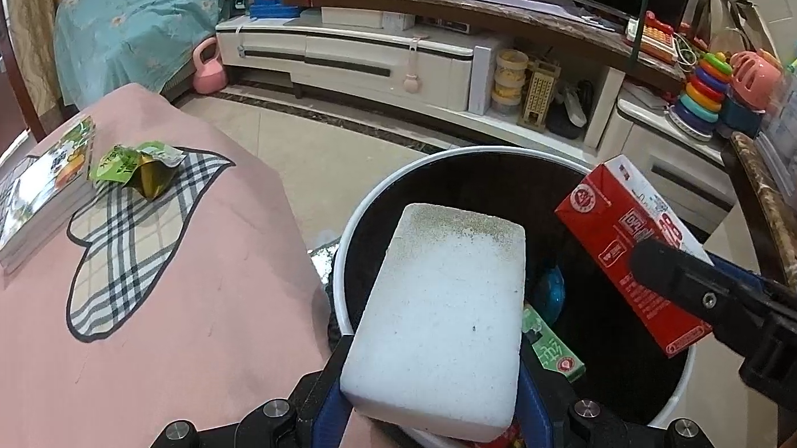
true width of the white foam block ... 1.8 inches.
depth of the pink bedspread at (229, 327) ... 6.6 inches.
